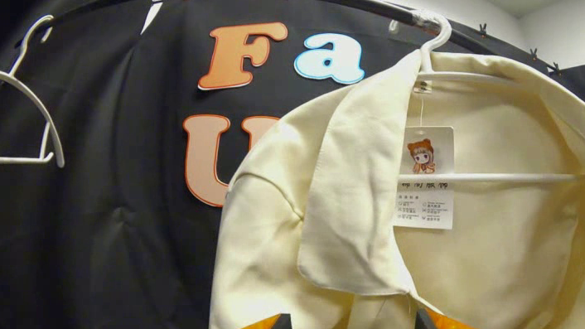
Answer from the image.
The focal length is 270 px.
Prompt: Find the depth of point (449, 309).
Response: 152 mm from the camera.

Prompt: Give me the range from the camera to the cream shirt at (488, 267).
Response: Looks like 149 mm.

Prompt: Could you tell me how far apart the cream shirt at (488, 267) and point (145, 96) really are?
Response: It's about 1025 mm.

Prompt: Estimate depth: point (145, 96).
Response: I'd estimate 814 mm.

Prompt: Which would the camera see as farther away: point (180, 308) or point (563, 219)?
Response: I'd go with point (180, 308).

